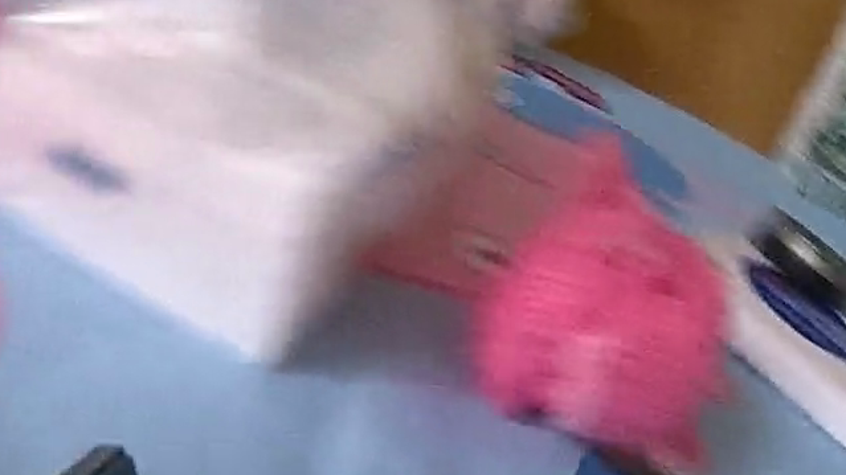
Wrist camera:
Prompt: What's the toy seen at 607,326's width? (Unit: cm) Digits only.
Response: 5.1

